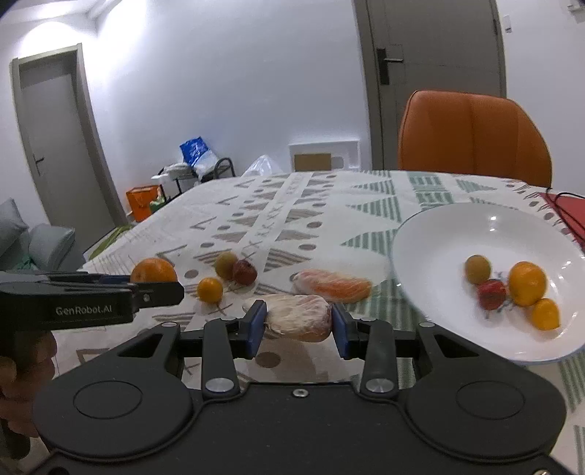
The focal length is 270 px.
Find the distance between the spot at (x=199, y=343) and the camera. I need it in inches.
About 3.4 inches.
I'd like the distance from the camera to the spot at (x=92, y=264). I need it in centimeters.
Roughly 34.1 centimeters from the viewpoint.
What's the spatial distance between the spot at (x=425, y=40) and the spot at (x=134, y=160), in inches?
Around 100.8 inches, point to point.
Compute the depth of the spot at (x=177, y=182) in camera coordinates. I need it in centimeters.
Close to 205.2 centimeters.
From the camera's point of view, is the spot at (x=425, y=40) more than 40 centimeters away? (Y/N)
Y
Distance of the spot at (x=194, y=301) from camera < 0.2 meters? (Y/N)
N
